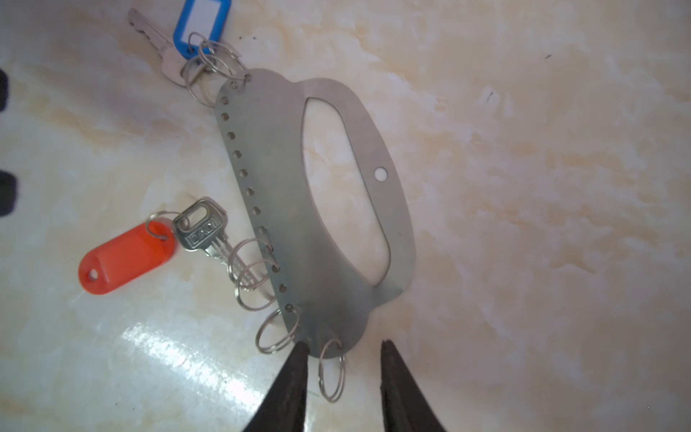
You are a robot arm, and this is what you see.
From this view, does the red tag appear narrower than 1 cm?
(1) No (2) Yes
1
Tell me if the red tag is up or down from the blue-tagged key in this photo.
(1) up (2) down
2
